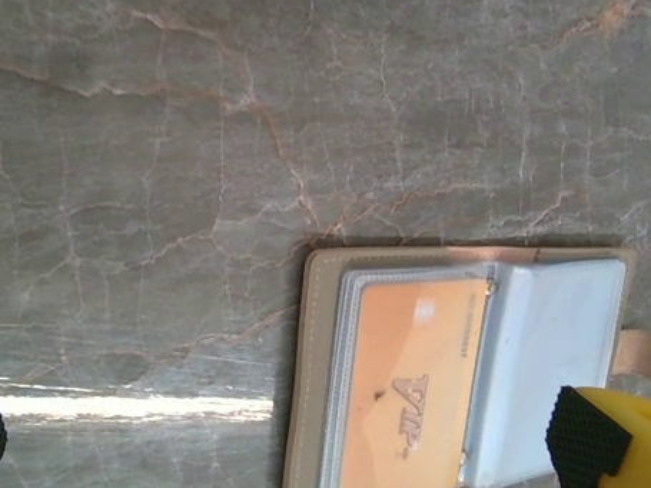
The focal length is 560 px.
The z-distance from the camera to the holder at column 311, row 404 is 18.9 centimetres.
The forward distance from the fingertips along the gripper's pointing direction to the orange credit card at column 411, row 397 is 8.2 centimetres.
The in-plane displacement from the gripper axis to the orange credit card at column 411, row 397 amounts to 4.9 centimetres right and 7.8 centimetres down.
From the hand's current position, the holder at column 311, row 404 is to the right.
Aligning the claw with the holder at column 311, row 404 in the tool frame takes 1.2 centimetres right and 7.1 centimetres down.
